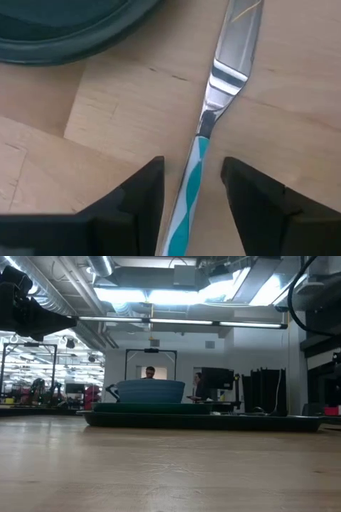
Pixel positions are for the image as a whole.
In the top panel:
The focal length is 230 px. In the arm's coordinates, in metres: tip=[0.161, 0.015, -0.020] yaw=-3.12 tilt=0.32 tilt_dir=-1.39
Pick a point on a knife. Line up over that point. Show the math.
Knife: at (224, 65)
Going straight down, the gripper lands at: (200, 167)
Error right in the picture ~ 0.010 m
Error up in the picture ~ 0.047 m
Picture right, in the arm's axes = (cos(yaw), sin(yaw)) = (cos(-3.12), sin(-3.12)) = (-1.000, -0.022)
Picture up, in the arm's axes = (-sin(yaw), cos(yaw)) = (0.022, -1.000)
Move = error right * picture right + error up * picture up = 0.010 * (-1.000, -0.022) + 0.047 * (0.022, -1.000) = (-0.009, -0.047) m
Goal = tip + move = (0.161, 0.015) + (-0.009, -0.047) = (0.152, -0.032) m
Length of the move = sqrt((-0.009)**2 + (-0.047)**2) = 0.048 m
Already lined up (within 0.02 m)? 0.048 >= 0.02, so no
